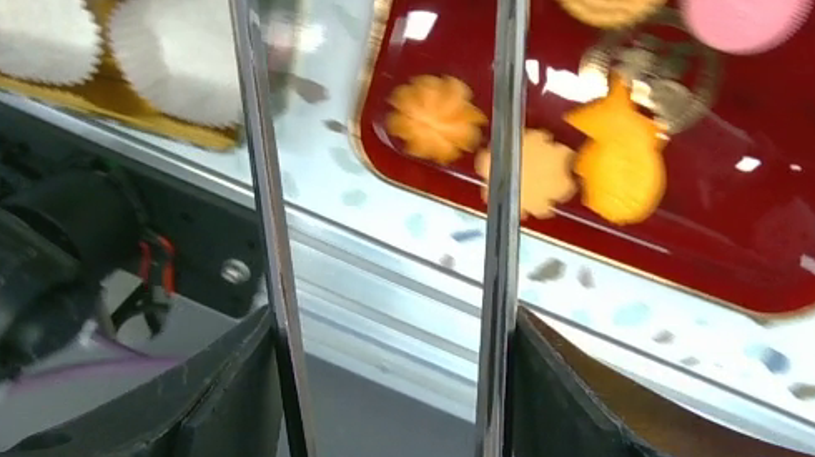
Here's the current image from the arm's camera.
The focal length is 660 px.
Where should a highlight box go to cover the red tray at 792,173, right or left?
right
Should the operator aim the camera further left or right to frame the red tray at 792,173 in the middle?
right
